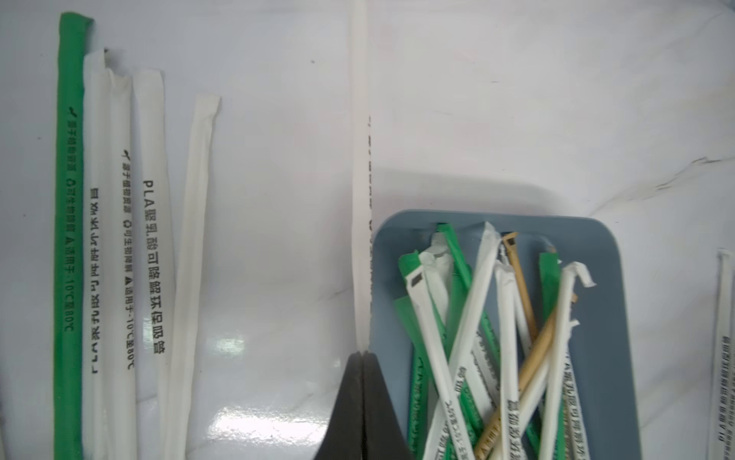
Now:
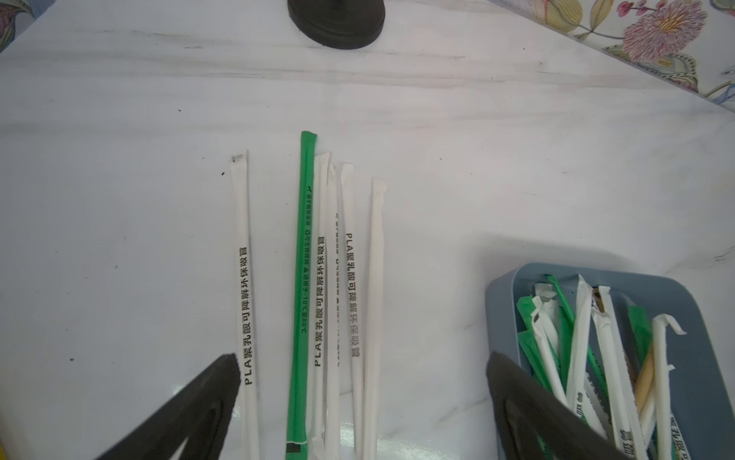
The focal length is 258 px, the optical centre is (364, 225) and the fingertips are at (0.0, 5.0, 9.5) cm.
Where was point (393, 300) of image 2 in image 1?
[222, 272]
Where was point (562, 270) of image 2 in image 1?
[457, 217]
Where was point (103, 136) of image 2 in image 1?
out of view
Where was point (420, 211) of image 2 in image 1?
[273, 141]
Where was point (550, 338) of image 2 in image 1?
[437, 302]
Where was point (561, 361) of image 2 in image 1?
[448, 329]
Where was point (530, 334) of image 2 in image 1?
[407, 301]
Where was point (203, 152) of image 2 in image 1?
out of view
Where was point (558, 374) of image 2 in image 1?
[442, 345]
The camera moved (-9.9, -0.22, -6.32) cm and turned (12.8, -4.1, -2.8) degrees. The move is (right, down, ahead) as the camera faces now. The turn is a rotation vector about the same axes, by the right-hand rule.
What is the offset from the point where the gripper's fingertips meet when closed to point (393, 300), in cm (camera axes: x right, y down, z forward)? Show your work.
Match in image 1: (222, 272)
Lens distortion: small
Without the rotation = (222, 272) rotated by (-12.8, 4.1, 2.8) degrees = (233, 325)
Shift in x = 233 - 393 = -160 px
Pixels from centre = 233 - 364 = -131 px
Depth = (focal length · move right - pixels from centre · move ahead) / shift = (258 · (-9.9) - (-131) · (-6.32)) / (-160) = (-2554.2 - 827.92) / (-160) = -3382.12 / (-160) = 21.1 cm
Right of the camera ≈ 2.4 cm
Down from the camera ≈ 5.8 cm
From the fingertips = (right, down, depth) - fingertips = (2.4, 5.8, 21.1) - (0.0, 5.0, 9.5) = (2.4, 0.8, 11.6) cm
Would the fingertips close on that exact spot? no
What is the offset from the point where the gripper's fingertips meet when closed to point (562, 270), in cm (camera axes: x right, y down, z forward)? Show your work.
Match in image 1: (457, 217)
Lens distortion: small
Without the rotation = (457, 217) rotated by (-12.8, 4.1, 2.8) degrees = (480, 281)
Shift in x = 480 - 562 = -82 px
Pixels from centre = 480 - 364 = 116 px
Depth = (focal length · move right - pixels from centre · move ahead) / shift = (258 · (-9.9) - 116 · (-6.32)) / (-82) = (-2554.2 - (-733.12)) / (-82) = -1821.08 / (-82) = 22.2 cm
Right of the camera ≈ 17.1 cm
Down from the camera ≈ 3.6 cm
From the fingertips = (right, down, depth) - fingertips = (17.1, 3.6, 22.2) - (0.0, 5.0, 9.5) = (17.1, -1.4, 12.7) cm
Would the fingertips close on that exact spot? no
